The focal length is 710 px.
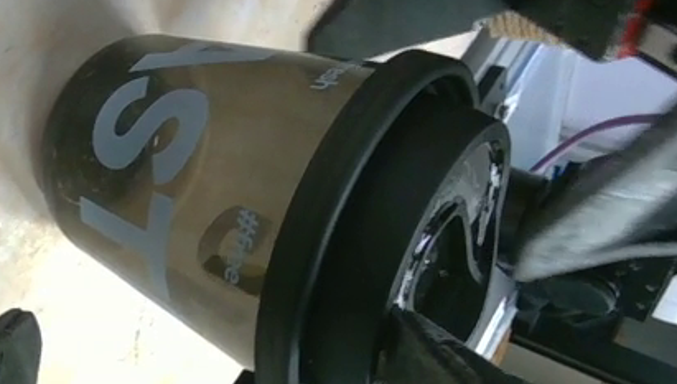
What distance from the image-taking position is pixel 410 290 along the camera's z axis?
15.3 centimetres

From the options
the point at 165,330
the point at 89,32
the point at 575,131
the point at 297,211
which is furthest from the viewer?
the point at 575,131

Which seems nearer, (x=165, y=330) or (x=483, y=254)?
(x=483, y=254)

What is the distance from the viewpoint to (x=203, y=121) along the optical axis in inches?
5.99

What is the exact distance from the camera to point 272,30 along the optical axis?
10.61 inches

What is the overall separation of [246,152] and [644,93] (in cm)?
64.0

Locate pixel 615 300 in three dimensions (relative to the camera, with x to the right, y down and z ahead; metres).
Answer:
(0.152, 0.062, 0.429)

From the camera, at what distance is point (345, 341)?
13.8cm

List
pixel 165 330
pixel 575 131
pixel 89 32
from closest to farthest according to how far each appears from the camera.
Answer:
1. pixel 89 32
2. pixel 165 330
3. pixel 575 131

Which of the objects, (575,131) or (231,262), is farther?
(575,131)

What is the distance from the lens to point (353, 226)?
13.5 centimetres

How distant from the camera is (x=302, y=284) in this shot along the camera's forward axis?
13.1 cm

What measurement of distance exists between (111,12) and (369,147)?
0.10 meters

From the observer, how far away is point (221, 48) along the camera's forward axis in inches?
6.92

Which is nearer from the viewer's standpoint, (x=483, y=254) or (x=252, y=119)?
(x=252, y=119)

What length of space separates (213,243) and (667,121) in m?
0.09

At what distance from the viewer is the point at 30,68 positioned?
173 millimetres

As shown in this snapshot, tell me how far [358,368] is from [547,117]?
0.62 meters

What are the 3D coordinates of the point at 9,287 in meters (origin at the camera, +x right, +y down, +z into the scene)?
(-0.094, 0.027, 0.189)

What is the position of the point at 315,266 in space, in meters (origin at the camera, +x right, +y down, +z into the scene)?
(-0.005, 0.014, 0.131)

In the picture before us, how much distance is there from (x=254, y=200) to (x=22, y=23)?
0.08 m

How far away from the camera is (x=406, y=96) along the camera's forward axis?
14.0 cm

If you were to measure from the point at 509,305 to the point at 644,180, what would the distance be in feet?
2.72
